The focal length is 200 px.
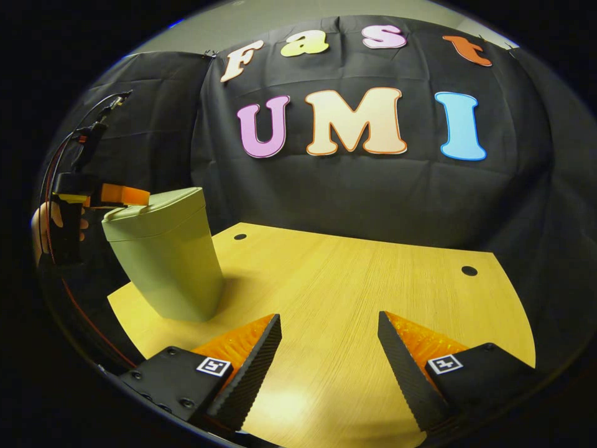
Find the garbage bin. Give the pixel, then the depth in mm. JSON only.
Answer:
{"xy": [166, 261], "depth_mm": 278}

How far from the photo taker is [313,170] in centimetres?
66.1

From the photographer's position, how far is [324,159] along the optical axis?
2.051 feet

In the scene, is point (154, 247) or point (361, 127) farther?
point (361, 127)

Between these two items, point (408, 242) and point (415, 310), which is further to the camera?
point (408, 242)

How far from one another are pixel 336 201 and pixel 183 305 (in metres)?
0.549

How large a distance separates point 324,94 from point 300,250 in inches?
23.01

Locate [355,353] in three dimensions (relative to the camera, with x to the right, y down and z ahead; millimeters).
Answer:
(78, 213, 235)

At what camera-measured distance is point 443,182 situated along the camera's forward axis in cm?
46.4

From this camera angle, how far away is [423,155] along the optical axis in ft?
1.546

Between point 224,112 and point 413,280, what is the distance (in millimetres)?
1030

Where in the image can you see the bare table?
(354, 280)

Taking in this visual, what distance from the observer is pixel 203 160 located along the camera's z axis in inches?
35.62

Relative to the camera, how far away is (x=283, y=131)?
666 mm

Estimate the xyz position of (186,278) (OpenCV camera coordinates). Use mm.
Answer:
(-199, 100, 308)

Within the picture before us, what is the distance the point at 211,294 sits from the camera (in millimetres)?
374

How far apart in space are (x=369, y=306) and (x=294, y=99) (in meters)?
0.747

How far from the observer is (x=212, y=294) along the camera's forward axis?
37.6cm

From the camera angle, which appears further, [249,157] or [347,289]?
[249,157]
